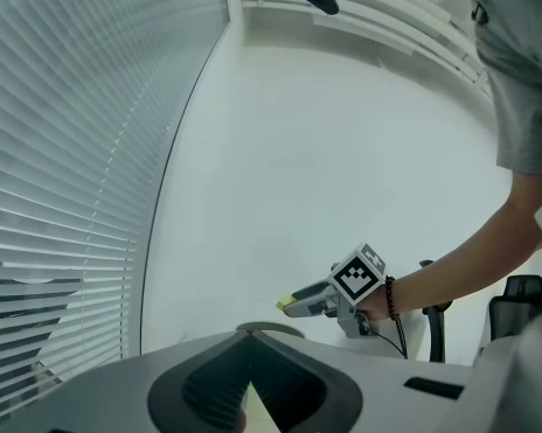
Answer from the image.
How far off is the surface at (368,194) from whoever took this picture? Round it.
30 inches, roughly.
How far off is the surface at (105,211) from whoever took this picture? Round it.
11 inches, roughly.
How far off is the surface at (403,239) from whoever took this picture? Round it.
30 inches, roughly.
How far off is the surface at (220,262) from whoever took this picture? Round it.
26 inches, roughly.
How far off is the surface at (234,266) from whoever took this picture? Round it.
26 inches, roughly.
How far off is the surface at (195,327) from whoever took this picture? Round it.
23 inches, roughly.
